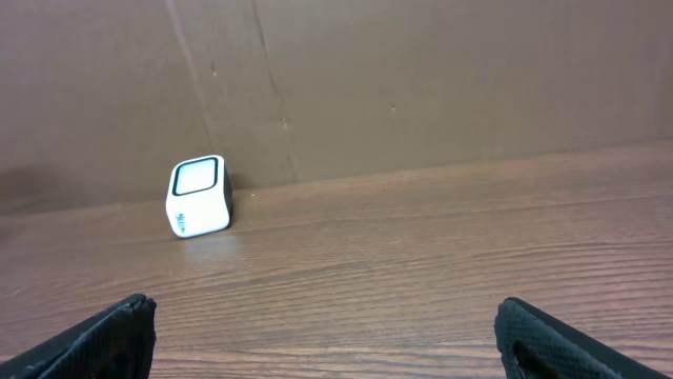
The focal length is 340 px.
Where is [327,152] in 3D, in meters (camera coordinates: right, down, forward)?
(-0.011, -0.065, 0.623)

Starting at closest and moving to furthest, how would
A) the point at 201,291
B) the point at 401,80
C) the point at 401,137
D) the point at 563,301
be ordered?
the point at 563,301 → the point at 201,291 → the point at 401,80 → the point at 401,137

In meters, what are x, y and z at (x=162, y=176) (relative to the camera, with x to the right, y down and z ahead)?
(-0.349, -0.024, 0.694)

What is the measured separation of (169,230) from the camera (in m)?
0.570

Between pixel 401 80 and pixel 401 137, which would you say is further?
pixel 401 137

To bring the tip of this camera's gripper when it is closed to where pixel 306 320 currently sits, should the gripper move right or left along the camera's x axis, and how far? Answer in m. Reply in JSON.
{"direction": "left", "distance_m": 0.027}

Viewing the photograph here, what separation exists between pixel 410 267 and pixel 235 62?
436 mm

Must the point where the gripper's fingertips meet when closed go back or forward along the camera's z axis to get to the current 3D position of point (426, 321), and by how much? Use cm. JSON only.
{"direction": "forward", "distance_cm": 21.8}

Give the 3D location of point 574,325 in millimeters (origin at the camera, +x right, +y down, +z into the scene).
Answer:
(202, 115, 282)

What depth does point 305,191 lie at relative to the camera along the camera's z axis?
2.017ft

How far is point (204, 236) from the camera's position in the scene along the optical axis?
530 mm

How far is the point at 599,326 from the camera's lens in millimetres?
277

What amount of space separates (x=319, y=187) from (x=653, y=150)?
535mm

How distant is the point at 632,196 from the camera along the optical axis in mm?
429

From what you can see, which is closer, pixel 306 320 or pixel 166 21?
pixel 306 320

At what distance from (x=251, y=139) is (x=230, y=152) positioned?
5.2 cm

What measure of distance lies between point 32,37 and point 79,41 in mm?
92

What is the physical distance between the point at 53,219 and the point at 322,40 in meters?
0.669

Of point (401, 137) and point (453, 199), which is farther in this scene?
point (401, 137)

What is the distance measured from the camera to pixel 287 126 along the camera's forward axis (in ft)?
2.005

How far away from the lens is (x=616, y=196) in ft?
1.425

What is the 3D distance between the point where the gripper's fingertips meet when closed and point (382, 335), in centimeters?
23.9

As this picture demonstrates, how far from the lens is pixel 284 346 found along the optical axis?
0.315 m

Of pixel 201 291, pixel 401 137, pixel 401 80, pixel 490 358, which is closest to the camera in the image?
pixel 490 358

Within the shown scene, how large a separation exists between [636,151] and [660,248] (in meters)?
0.269

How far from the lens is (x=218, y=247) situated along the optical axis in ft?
1.609

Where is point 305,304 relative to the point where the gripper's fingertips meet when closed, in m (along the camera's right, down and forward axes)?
(-0.029, 0.088, 0.264)
